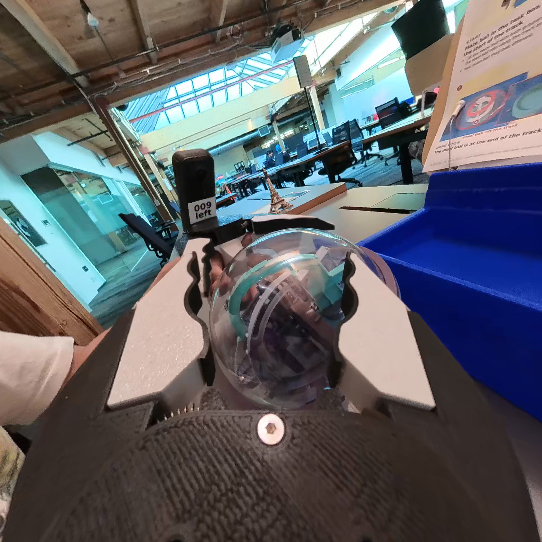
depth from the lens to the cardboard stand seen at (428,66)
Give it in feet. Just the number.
4.8
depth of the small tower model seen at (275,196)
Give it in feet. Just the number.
2.9
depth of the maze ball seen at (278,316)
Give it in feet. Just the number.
0.5
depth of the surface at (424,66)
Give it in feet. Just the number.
4.8
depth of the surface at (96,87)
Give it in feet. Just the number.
13.1
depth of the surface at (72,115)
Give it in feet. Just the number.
13.3
